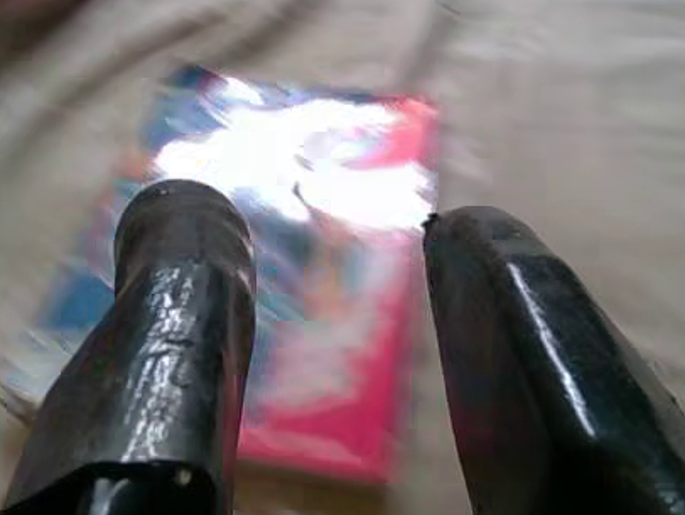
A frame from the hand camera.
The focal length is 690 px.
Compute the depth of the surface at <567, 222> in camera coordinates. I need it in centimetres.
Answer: 32.3
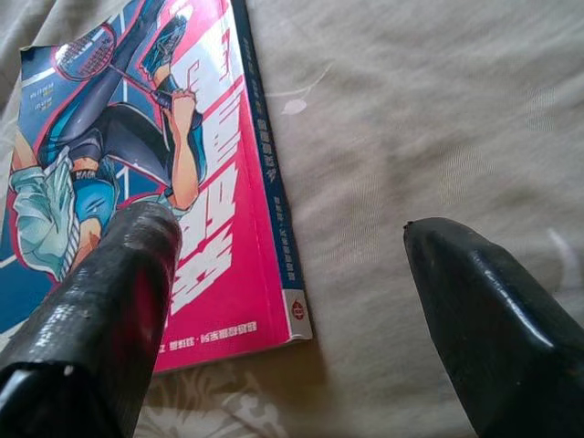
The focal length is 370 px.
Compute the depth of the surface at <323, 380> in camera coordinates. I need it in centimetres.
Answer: 12.0
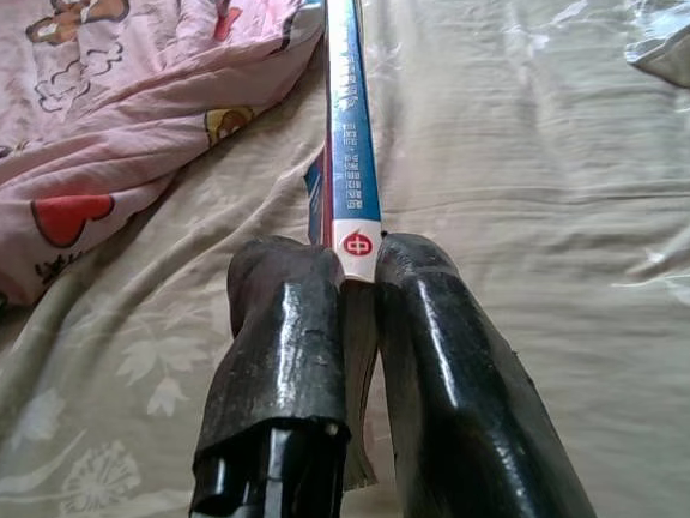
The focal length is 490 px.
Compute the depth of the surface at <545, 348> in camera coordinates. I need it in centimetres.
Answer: 35.5
